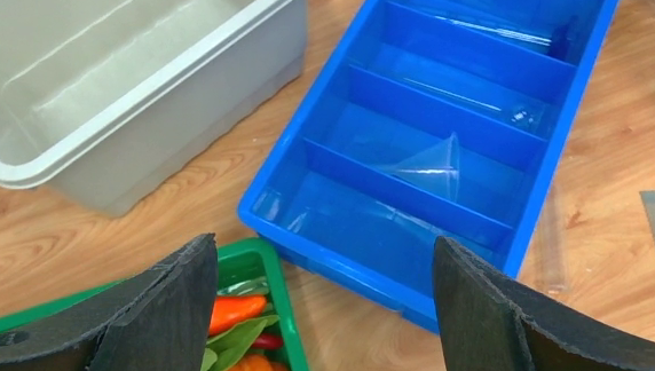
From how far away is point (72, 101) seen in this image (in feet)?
1.66

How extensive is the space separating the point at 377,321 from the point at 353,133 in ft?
0.57

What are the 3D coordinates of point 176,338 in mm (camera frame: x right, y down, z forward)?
(-33, 33, 107)

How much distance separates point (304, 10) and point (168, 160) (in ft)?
0.58

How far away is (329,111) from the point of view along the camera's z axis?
439 millimetres

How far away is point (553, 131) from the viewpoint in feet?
1.25

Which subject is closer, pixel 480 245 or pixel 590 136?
pixel 480 245

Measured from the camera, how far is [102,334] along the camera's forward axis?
7.5 centimetres

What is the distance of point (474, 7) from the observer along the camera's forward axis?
0.52 m

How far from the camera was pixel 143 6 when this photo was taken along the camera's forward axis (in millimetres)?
521

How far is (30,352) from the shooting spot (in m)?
0.06

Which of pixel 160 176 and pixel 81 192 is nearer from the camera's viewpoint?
pixel 81 192

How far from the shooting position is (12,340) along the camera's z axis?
72 millimetres

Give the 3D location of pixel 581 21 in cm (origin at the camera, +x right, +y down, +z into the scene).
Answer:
(23.7, -15.4, 45.9)

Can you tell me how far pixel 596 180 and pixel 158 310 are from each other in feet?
1.47

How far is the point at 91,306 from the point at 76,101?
48.0 centimetres
